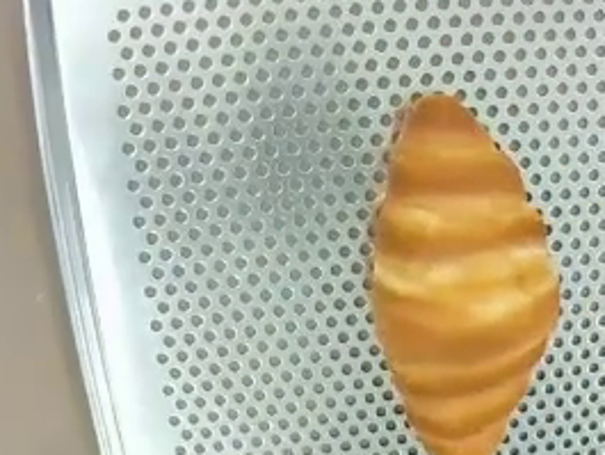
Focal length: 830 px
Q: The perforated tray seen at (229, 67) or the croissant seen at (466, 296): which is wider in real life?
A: perforated tray
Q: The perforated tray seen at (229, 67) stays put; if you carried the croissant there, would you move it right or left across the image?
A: left
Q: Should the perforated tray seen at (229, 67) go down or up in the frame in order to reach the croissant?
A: down
